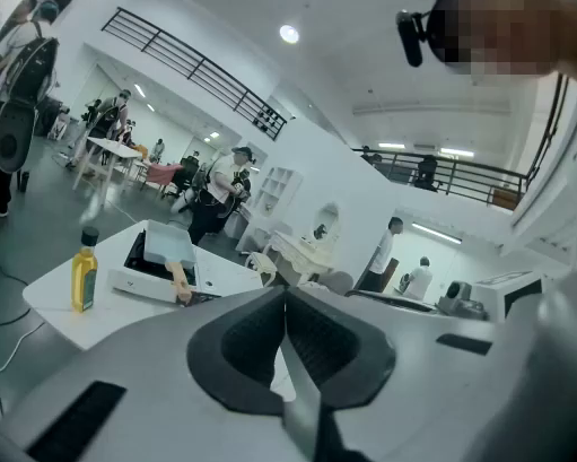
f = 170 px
How far does the camera sit from the surface at (329,250)? I need it in centimetres. Number only.
237
How far does the camera sit from the surface at (370,216)? I need it in centimetres. Number only.
215
How far does the camera sit from the surface at (296,130)? I need it in centimetres. Number only.
413
How far does the camera sit from the surface at (329,157)? I need it in centimetres. Number only.
294
How far does the camera sit from the surface at (294,97)? I need it in centimetres. Number only.
494
How far does the camera sit from the surface at (407,286)? I need it in centimetres. Number only.
319
Please tell me the depth of the surface at (156,71) as seen from the camera. I need it in centimetres. Number only.
229
What's the straight distance from the surface at (370,216) over to the surface at (329,157)? I need it in centimetres. Number only.
145
